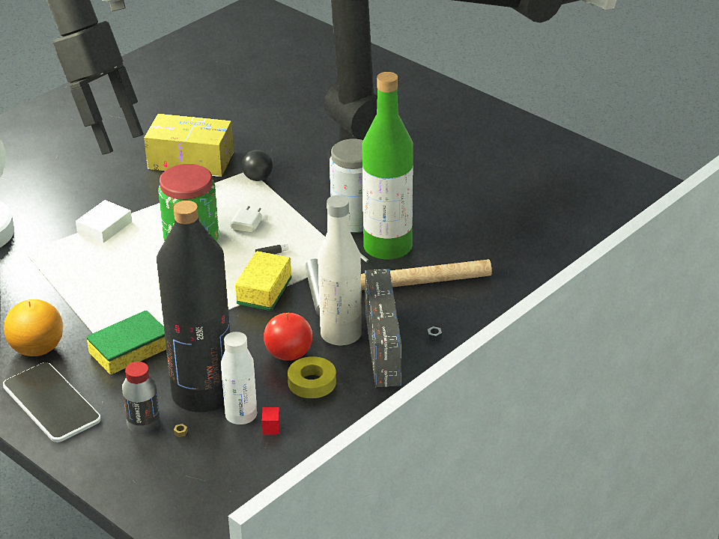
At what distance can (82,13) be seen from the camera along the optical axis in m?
2.10

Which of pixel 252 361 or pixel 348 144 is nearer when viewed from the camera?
pixel 252 361

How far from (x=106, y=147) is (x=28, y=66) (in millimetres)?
2538

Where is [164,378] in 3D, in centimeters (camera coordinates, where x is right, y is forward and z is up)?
(-27.4, 222.7, -15.3)

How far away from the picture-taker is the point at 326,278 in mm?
2216

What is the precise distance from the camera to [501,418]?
82.78 inches

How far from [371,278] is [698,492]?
86.1 cm

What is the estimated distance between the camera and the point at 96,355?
224.5cm

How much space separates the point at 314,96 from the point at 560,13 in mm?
2095

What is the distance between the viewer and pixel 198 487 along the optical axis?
205.3cm

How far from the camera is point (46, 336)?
87.75 inches

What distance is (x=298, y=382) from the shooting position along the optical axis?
7.179ft

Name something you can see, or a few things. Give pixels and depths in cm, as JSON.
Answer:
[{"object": "ball", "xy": [257, 165], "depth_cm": 258.4}, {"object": "nut", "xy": [434, 333], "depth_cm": 229.8}]

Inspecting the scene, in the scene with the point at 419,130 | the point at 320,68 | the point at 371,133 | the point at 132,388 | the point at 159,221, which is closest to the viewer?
the point at 132,388

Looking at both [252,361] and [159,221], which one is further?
[159,221]

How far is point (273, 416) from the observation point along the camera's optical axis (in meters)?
2.12

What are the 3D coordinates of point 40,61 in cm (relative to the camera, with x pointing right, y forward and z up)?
(-92.2, 457.5, 60.2)

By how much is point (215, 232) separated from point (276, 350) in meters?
0.32
